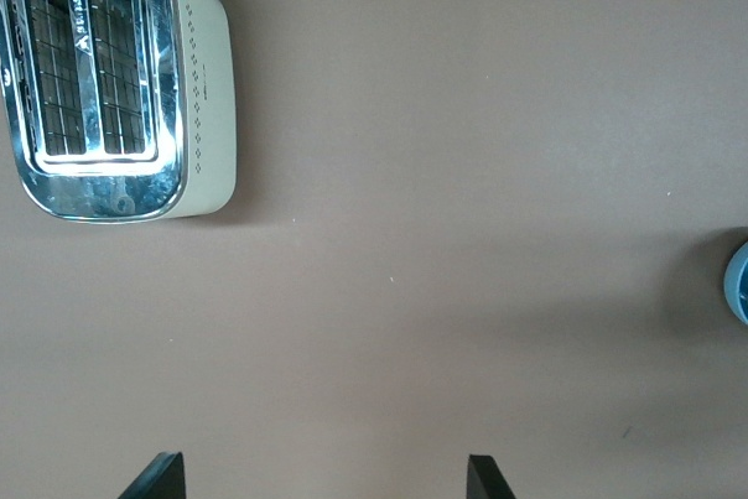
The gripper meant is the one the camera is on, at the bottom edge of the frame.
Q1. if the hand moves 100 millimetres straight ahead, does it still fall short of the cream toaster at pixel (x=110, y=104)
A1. yes

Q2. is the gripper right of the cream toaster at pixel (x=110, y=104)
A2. yes

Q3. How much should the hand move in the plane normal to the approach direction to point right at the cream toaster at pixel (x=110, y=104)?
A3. 205 millimetres to the left, 213 millimetres up

